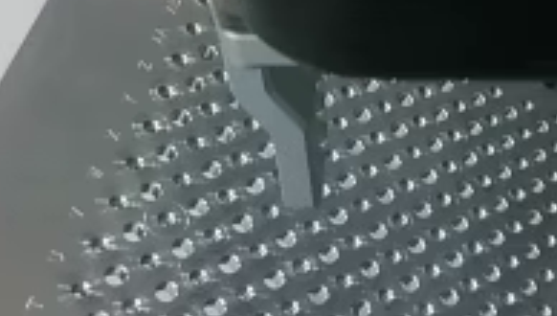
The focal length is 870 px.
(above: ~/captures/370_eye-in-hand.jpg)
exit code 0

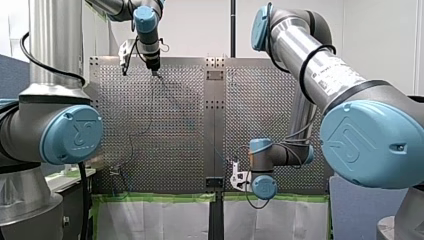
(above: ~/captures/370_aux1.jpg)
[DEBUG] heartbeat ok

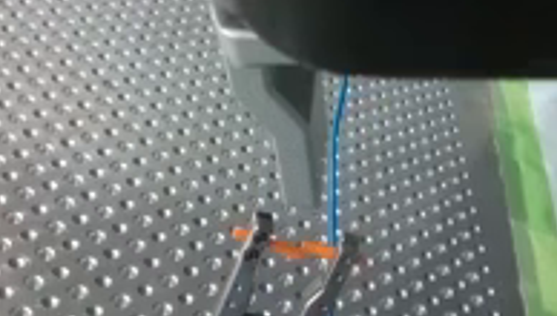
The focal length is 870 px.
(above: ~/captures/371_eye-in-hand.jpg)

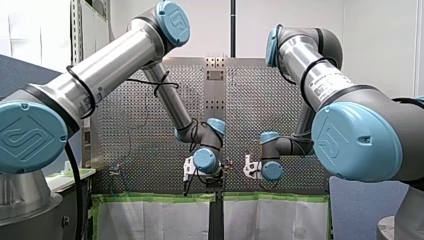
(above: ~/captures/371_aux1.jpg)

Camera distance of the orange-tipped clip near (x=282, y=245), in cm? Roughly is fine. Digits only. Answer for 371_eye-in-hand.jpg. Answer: 25
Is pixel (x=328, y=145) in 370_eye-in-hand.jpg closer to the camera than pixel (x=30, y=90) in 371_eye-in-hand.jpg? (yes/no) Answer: Yes.
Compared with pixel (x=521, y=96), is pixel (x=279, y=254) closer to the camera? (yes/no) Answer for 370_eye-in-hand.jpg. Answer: Yes.
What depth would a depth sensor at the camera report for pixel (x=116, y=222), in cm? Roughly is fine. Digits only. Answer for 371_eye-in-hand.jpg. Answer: 48
